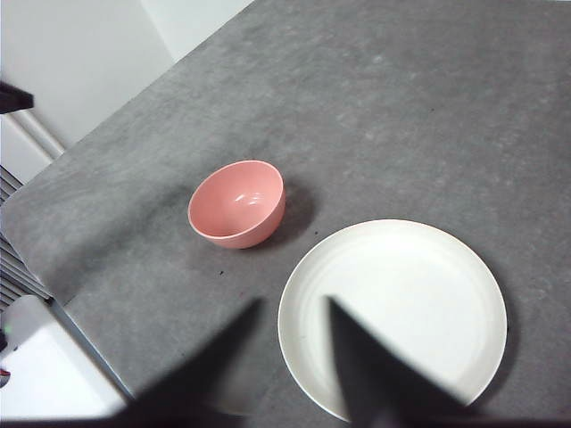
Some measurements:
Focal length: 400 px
The bowl seen at <237, 204> is how far from the point at <318, 155>?
Answer:
0.13 m
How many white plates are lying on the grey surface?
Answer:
There is one white plate.
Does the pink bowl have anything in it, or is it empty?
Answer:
It looks empty
In this image, which is closer: the point at <338, 17> or the bowl seen at <237, 204>?
Answer:
the bowl seen at <237, 204>
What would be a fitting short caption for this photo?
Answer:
Tableware on a grey surface
